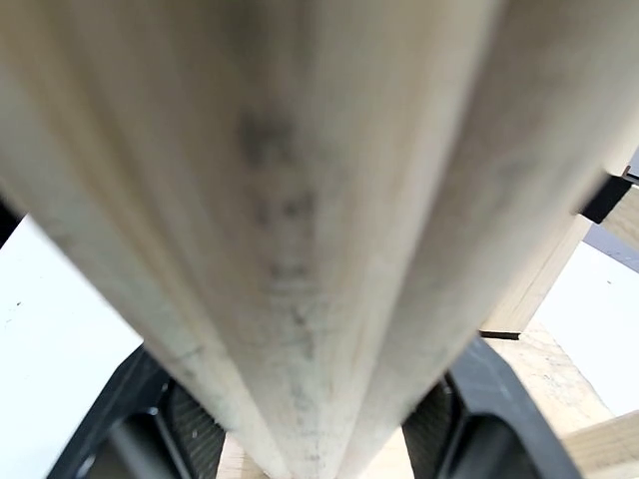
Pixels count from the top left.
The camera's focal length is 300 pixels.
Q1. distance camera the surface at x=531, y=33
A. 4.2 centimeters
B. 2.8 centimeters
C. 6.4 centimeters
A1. A.

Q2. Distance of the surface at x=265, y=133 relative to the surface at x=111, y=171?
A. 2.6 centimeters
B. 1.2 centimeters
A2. A.

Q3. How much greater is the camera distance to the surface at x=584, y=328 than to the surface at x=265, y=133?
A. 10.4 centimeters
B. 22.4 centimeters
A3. B.

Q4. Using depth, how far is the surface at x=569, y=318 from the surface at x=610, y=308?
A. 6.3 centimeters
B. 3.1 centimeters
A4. A.

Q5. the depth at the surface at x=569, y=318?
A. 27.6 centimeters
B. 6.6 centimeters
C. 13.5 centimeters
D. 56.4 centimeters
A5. A.

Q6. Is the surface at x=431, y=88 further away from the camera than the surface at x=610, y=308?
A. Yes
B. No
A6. B.

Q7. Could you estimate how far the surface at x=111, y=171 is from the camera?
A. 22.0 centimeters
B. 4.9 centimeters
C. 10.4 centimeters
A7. B.

